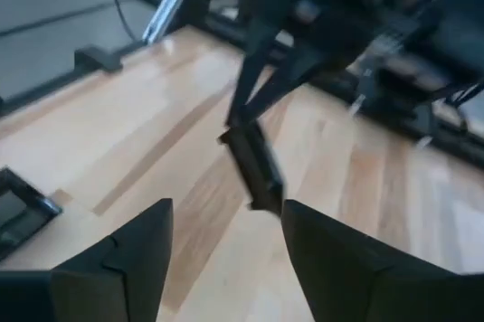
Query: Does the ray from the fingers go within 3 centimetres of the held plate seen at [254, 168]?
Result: Yes.
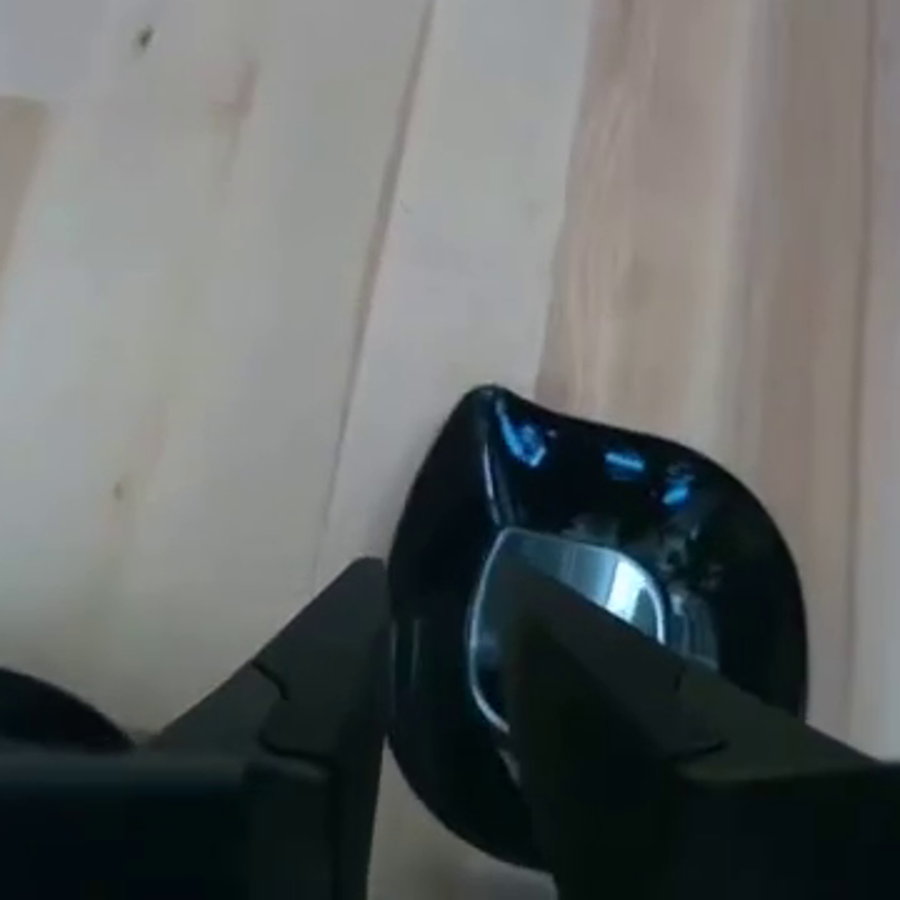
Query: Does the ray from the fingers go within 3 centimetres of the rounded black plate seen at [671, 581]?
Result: No.
